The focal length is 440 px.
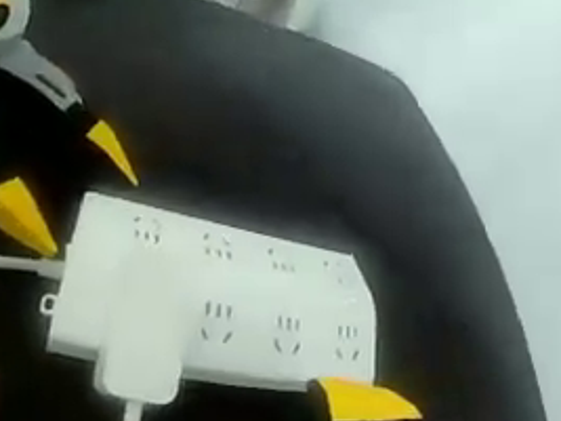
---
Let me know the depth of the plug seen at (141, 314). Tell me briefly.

It's roughly 169 millimeters from the lens.

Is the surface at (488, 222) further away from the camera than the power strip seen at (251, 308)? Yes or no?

yes

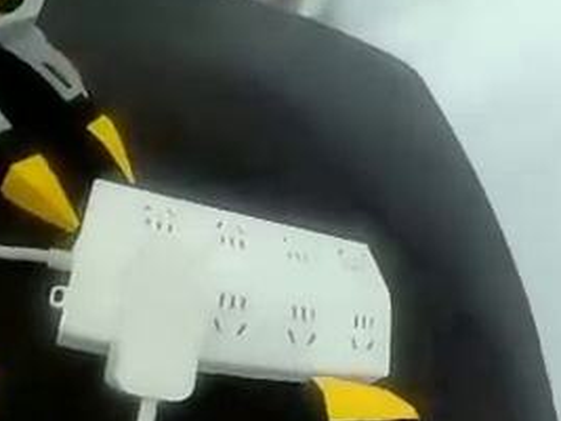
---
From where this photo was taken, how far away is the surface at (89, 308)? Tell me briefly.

I'd estimate 199 millimeters.

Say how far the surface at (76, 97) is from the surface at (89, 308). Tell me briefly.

Somewhere around 143 millimeters.

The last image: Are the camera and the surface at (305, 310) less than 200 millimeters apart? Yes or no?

no

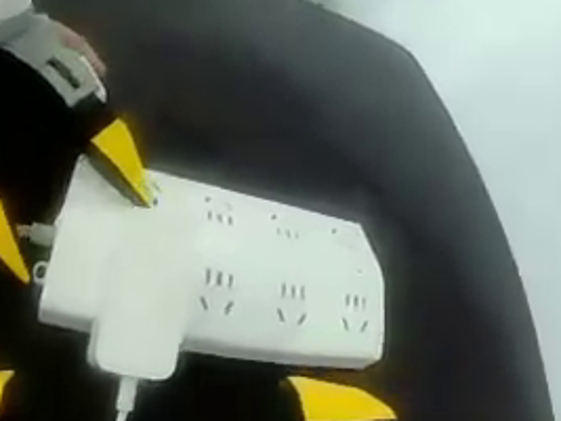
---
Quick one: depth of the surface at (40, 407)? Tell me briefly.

The surface at (40, 407) sits about 175 millimeters away.

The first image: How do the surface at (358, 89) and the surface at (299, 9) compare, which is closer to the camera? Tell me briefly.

Should be the surface at (358, 89).

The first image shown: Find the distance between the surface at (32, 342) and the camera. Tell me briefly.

About 205 millimeters.

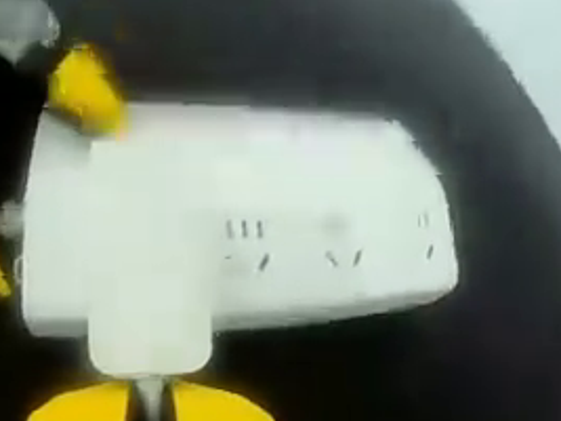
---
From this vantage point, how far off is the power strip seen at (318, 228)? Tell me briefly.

The depth is 191 millimeters.

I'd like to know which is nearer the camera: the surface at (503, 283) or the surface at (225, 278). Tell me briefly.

The surface at (225, 278) is closer.

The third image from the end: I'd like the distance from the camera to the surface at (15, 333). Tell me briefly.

Roughly 196 millimeters from the viewpoint.

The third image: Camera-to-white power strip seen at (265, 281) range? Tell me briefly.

241 millimeters or so.

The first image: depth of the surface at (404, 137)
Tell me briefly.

It's roughly 586 millimeters from the lens.

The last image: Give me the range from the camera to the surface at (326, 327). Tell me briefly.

206 millimeters from the camera.

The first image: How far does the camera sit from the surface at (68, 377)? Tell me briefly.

The camera is 204 millimeters from the surface at (68, 377).

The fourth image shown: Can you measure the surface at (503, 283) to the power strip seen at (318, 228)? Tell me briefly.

roughly 161 millimeters

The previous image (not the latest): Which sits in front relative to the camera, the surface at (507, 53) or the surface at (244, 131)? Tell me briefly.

The surface at (244, 131) is nearer.

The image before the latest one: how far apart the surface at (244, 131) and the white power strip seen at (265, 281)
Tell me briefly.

162 millimeters

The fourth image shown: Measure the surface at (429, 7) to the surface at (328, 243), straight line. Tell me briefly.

They're about 399 millimeters apart.

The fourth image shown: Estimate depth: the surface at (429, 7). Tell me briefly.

The depth is 463 millimeters.

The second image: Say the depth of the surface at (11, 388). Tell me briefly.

Depth: 180 millimeters.

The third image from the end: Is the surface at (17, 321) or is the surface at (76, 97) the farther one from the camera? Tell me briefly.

The surface at (76, 97) is further away.

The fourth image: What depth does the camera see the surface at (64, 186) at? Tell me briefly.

About 157 millimeters from the camera.

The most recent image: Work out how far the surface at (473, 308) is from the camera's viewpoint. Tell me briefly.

That's 246 millimeters.

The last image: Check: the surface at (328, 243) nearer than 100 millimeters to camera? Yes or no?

no

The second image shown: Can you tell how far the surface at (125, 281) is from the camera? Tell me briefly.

The depth is 213 millimeters.

